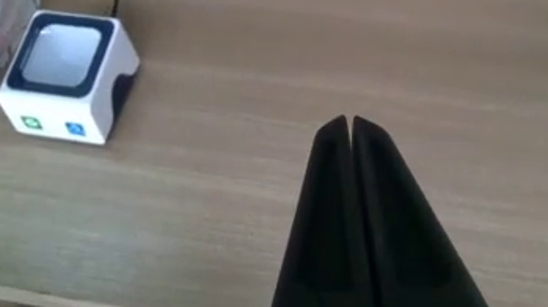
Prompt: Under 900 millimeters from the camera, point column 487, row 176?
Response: yes

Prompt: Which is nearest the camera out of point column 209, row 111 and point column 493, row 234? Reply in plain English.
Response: Weighing point column 209, row 111 against point column 493, row 234 for camera distance, the nearer is point column 493, row 234.

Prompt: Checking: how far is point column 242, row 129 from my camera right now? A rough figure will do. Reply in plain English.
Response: In this image, the depth of point column 242, row 129 is roughly 526 millimeters.

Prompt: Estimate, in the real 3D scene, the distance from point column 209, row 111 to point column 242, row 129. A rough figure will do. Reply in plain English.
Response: Point column 242, row 129 lies at a distance from point column 209, row 111 of about 42 millimeters.

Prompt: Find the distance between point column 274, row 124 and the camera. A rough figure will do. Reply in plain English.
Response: In this image, the depth of point column 274, row 124 is roughly 528 millimeters.

